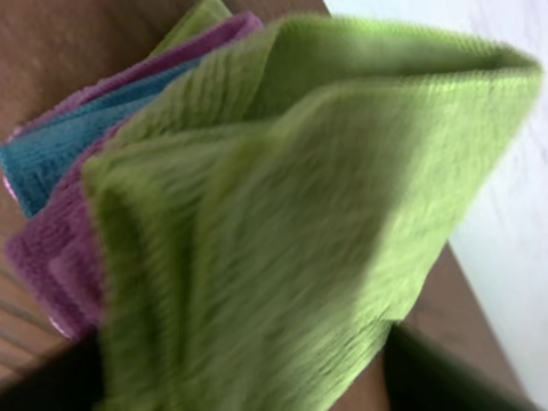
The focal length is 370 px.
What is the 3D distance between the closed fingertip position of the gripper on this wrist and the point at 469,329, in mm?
569

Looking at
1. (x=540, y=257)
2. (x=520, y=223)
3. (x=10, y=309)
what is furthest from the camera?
(x=540, y=257)

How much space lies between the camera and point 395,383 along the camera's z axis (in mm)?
81

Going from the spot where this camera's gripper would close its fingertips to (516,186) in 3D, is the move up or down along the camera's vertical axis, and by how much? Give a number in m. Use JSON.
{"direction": "up", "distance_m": 0.053}

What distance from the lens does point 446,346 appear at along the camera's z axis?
1.669 ft

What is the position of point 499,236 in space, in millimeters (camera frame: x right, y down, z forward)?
(276, 39, 473)

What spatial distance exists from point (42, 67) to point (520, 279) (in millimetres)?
588

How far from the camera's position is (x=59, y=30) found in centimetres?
17.4

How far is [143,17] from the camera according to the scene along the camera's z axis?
0.661 feet

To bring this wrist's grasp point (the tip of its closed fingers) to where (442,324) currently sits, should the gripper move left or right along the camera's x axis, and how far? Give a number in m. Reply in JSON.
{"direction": "right", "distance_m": 0.226}

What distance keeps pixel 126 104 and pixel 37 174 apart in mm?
42

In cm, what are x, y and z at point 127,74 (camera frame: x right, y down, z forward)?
(-6.6, -5.9, 16.2)

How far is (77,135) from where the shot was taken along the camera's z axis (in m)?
0.132

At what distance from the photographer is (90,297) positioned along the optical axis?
103 mm

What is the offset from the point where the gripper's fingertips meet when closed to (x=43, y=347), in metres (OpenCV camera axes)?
(-0.110, 0.039, 0.085)

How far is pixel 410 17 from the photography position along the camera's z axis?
31.0 cm

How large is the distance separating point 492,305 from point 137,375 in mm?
658

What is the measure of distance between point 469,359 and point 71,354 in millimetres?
631

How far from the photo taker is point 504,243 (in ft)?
1.568

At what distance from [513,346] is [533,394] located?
226 mm

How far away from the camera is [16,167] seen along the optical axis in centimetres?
12.4

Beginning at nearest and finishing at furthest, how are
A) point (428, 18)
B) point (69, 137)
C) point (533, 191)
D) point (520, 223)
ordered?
point (69, 137)
point (428, 18)
point (533, 191)
point (520, 223)

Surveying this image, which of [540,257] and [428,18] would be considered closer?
[428,18]

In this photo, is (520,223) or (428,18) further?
(520,223)

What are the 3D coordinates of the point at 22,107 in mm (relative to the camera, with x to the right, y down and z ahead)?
(-119, -46, 166)

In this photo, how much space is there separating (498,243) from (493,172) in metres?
0.128

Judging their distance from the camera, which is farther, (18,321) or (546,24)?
(546,24)
